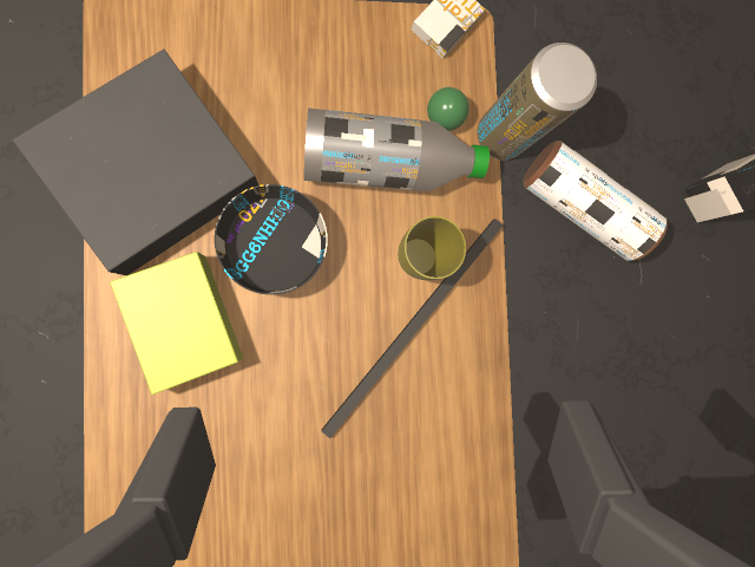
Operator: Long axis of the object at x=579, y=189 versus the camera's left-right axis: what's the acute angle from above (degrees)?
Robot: Around 34 deg
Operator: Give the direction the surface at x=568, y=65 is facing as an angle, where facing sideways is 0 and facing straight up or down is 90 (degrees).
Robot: Around 90 deg
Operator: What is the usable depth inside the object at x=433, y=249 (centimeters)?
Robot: Around 7 centimeters
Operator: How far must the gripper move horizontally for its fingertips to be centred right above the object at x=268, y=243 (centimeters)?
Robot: Around 11 centimeters
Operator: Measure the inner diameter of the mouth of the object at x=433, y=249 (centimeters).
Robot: Around 5 centimeters
